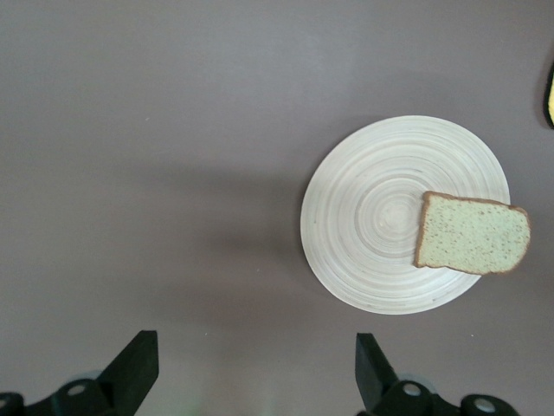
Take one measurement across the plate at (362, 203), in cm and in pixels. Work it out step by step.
Physical size ≈ 29.4 cm
Opposite edges: (363, 309), (438, 118)
Size in pixels = √((438 - 363)² + (309 - 118)²) = 205 px
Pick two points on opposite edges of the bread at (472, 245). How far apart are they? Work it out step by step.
Physical size ≈ 10.6 cm
Opposite edges: (469, 272), (479, 200)
Size in pixels = √((479 - 469)² + (272 - 200)²) = 73 px
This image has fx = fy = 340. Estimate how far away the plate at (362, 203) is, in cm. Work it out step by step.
Distance from the camera = focal length · physical size / size in pixels = 340 · 29.4 / 205 = 48.8 cm
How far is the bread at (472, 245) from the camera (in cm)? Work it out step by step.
Distance from the camera = focal length · physical size / size in pixels = 340 · 10.6 / 73 = 49.4 cm
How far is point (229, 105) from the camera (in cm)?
46.4
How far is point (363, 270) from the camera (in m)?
0.519
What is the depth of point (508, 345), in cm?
57.7
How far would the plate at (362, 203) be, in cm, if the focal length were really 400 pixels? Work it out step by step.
Distance from the camera = focal length · physical size / size in pixels = 400 · 29.4 / 205 = 57.4 cm
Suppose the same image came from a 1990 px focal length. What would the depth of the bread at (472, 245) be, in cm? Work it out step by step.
Distance from the camera = focal length · physical size / size in pixels = 1990 · 10.6 / 73 = 289.0 cm
